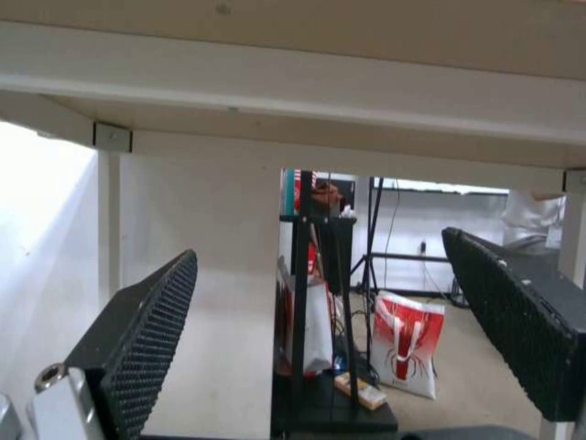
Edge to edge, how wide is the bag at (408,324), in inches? 10.5 inches.
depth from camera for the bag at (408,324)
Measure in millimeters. 1305 millimeters.
